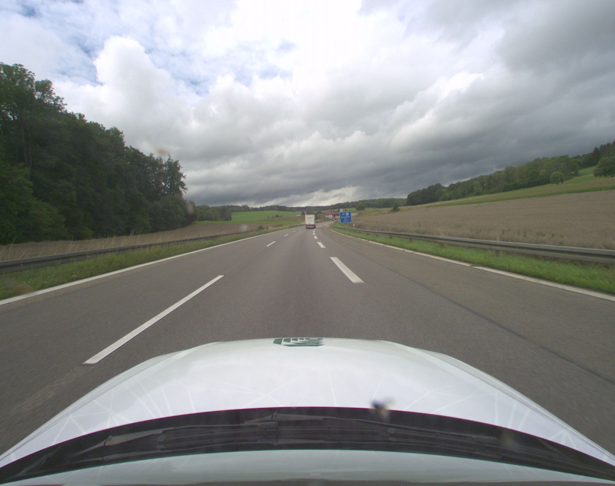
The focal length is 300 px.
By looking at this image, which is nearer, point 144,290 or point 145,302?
point 145,302

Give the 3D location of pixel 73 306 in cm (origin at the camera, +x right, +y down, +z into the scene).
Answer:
(-449, 119, 569)

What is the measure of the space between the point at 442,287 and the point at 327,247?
40.7 ft

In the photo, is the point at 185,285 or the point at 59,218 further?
the point at 59,218

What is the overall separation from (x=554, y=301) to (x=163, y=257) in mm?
14301

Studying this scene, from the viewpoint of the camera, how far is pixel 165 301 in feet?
19.4

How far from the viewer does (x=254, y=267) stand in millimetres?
10907

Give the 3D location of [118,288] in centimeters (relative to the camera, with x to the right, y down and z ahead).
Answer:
(-471, 110, 742)

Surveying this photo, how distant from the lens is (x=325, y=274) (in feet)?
30.3

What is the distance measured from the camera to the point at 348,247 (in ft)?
62.6

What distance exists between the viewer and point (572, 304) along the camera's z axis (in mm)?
5658

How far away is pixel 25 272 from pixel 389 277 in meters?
9.84

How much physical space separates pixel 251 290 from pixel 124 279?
4387 mm

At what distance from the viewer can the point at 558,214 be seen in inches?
1494

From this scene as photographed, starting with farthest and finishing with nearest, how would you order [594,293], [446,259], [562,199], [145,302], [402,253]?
[562,199], [402,253], [446,259], [594,293], [145,302]

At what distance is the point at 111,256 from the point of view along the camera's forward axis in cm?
1059

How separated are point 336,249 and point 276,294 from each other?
12042 mm

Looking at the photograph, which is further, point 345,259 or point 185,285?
point 345,259

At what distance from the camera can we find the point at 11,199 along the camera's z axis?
43.5m

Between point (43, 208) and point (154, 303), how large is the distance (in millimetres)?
64549

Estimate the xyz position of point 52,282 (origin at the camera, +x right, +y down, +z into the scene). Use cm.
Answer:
(-682, 102, 787)

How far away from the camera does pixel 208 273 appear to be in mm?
9482

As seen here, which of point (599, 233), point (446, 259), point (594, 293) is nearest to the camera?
point (594, 293)
